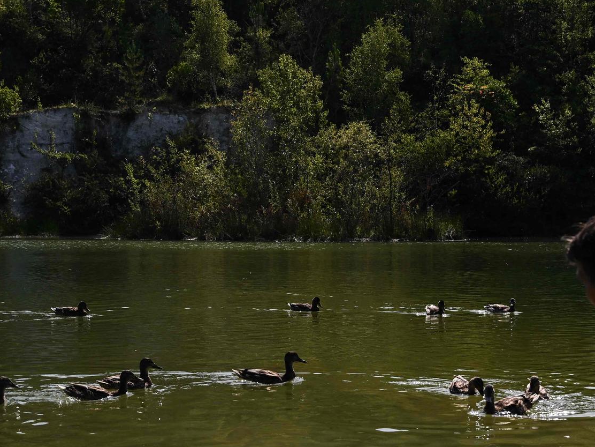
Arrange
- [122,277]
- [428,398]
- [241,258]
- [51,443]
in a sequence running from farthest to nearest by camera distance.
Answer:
[241,258], [122,277], [428,398], [51,443]

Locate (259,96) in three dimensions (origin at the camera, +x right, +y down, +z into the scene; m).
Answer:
(-2.46, -8.16, 66.36)

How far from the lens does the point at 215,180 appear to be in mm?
63189

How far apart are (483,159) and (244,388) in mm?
55770

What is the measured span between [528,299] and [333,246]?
27.9 m

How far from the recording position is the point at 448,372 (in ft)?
53.3

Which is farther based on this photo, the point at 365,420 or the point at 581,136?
the point at 581,136

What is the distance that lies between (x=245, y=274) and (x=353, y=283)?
4.89 metres

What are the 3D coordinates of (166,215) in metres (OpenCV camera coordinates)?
(-8.23, -0.48, 63.83)

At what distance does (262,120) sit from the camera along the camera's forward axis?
213ft

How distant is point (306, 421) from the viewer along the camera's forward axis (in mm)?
12348

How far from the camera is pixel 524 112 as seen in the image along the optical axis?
76.0 metres

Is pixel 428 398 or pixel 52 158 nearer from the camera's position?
pixel 428 398

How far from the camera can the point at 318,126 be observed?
2747 inches

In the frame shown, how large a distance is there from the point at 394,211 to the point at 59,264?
25.7 m

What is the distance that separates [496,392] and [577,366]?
3049mm

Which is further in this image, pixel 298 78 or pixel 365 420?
pixel 298 78

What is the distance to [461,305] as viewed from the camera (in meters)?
26.2

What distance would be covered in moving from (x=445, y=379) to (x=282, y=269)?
22.9m

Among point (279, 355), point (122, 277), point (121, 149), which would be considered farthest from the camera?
point (121, 149)

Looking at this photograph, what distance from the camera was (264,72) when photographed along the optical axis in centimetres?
6679

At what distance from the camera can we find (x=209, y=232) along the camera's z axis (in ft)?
206

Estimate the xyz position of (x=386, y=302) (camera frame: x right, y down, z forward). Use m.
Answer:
(2.34, 2.07, 27.05)
